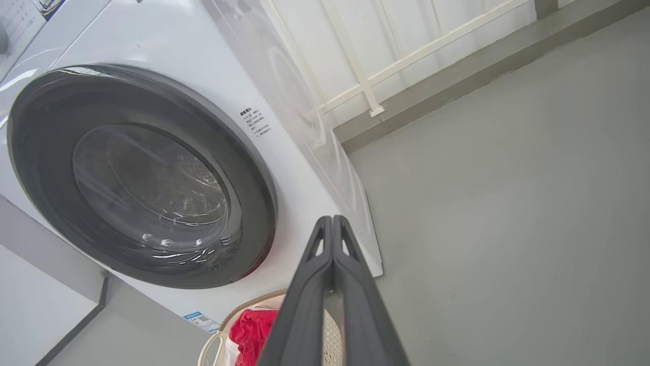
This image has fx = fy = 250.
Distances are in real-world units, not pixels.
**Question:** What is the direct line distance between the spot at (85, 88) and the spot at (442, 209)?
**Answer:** Approx. 29.4in.

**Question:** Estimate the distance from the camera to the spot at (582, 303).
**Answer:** Approx. 14.1in.

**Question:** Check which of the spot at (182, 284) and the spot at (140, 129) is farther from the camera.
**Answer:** The spot at (182, 284).

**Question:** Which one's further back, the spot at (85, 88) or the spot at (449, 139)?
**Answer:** The spot at (449, 139).

